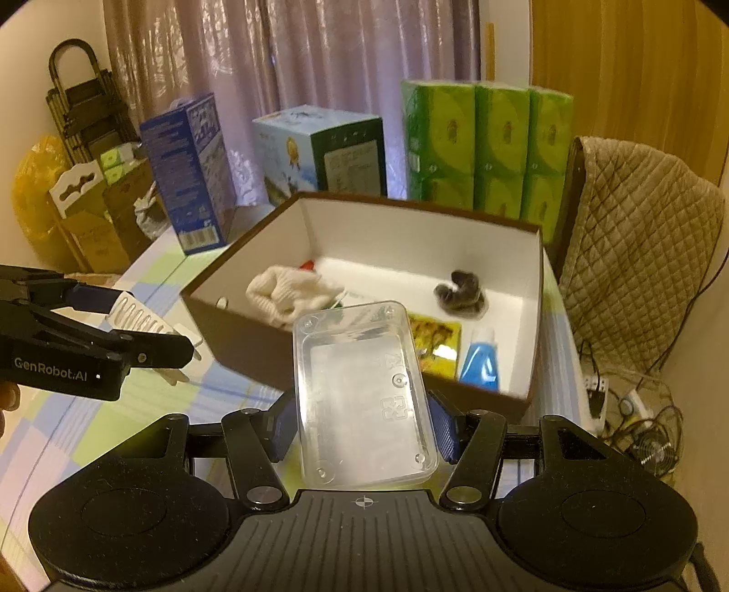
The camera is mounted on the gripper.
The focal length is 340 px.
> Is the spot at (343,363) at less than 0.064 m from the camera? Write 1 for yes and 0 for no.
0
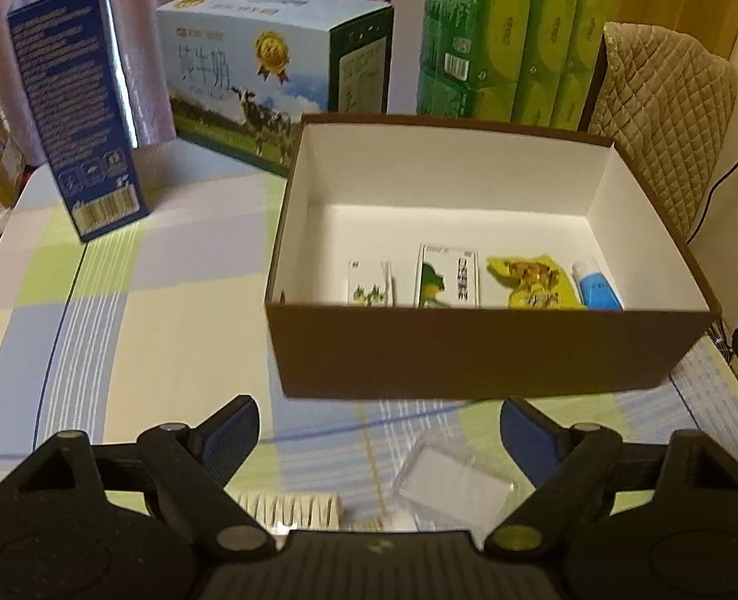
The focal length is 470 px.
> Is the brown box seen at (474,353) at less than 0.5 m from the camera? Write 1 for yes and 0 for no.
1
